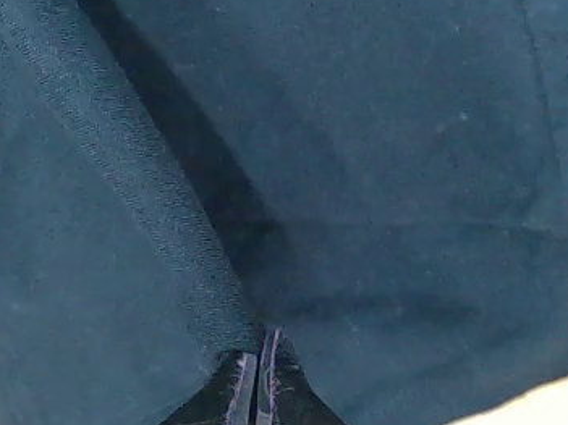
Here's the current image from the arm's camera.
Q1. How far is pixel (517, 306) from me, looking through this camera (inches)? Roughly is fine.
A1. around 8 in

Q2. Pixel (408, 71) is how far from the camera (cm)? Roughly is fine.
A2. around 18 cm

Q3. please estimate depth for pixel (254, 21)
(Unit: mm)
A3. around 177 mm

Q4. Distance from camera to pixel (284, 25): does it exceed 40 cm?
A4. no

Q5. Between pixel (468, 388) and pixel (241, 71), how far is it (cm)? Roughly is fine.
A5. around 13 cm

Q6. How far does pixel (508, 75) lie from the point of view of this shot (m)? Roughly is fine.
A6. around 0.18 m

